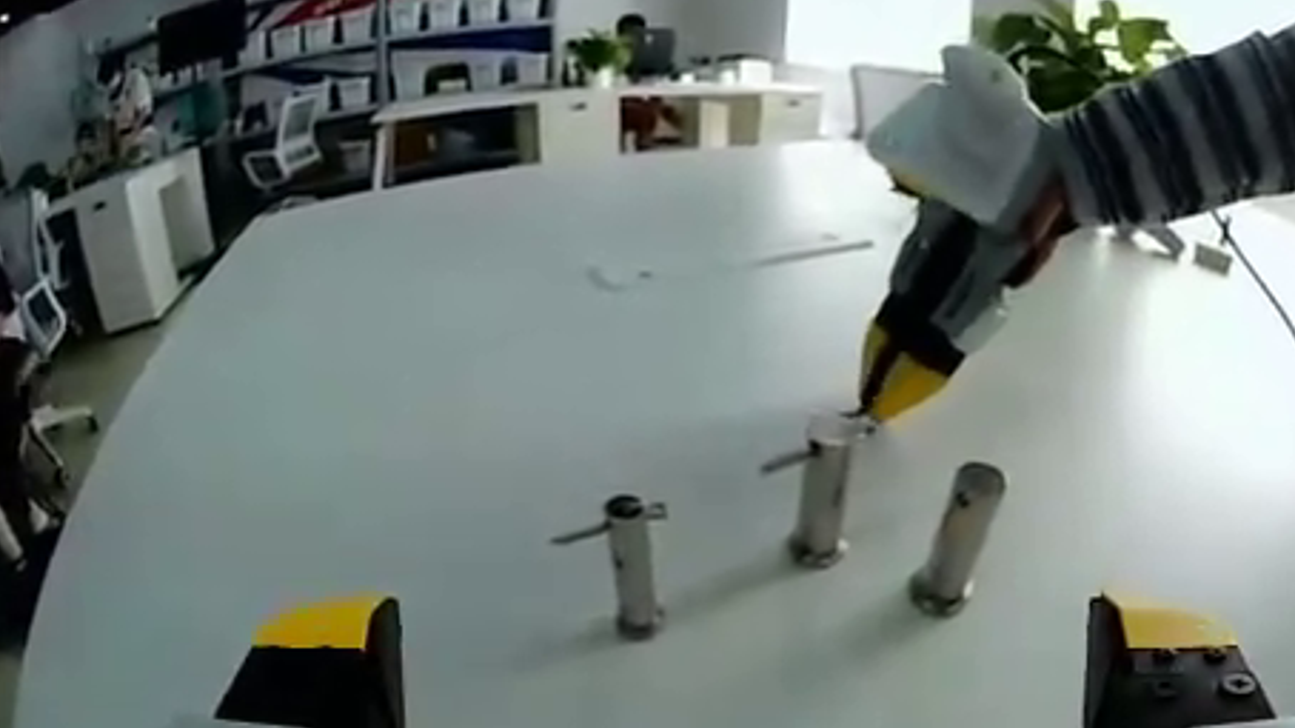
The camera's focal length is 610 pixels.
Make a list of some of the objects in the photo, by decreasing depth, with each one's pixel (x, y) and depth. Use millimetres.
1. white storage box: [352, 92]; 3862 mm
2. white storage box: [355, 24]; 3665 mm
3. white office chair: [295, 149]; 3244 mm
4. green potted plant: [600, 55]; 3091 mm
5. metal cylinder: [817, 541]; 238 mm
6. metal cylinder: [942, 583]; 214 mm
7. metal pin: [626, 523]; 180 mm

